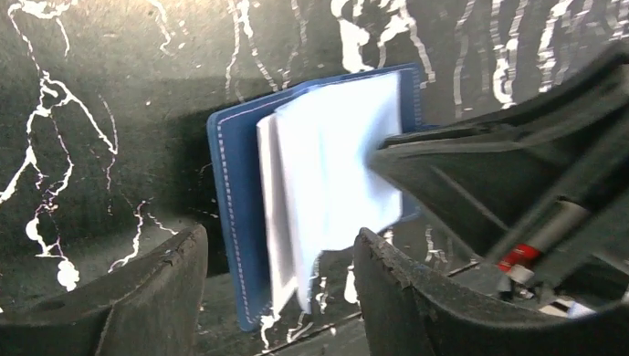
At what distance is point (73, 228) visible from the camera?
168 millimetres

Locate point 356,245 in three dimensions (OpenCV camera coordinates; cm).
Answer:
(1.4, 2.3, 13.9)

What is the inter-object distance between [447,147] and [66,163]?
0.17 metres

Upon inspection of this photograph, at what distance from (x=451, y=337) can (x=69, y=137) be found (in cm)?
16.2

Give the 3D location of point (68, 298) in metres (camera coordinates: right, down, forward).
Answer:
(-0.051, 0.025, 0.077)

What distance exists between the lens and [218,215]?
0.20m

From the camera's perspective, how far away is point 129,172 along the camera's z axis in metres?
0.17

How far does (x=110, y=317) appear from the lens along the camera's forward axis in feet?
0.21

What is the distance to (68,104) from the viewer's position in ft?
0.51

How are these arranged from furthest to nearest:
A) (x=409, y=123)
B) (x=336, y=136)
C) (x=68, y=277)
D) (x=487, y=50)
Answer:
(x=487, y=50) > (x=409, y=123) > (x=336, y=136) > (x=68, y=277)

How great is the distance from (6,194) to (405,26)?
8.68 inches

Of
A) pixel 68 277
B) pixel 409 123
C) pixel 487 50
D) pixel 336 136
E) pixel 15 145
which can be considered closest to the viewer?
pixel 15 145

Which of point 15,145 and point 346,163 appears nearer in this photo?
point 15,145

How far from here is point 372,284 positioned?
0.12m

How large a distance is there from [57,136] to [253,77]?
0.300 ft

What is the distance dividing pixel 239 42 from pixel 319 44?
0.04 m

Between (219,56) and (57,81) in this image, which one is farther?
(219,56)

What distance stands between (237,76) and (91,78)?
0.07 m

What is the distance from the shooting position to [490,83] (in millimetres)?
292

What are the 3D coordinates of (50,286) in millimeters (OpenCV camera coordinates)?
(-120, 49, 168)

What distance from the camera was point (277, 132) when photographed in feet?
0.63

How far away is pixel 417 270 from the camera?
0.333 ft

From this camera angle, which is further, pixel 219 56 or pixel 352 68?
pixel 352 68
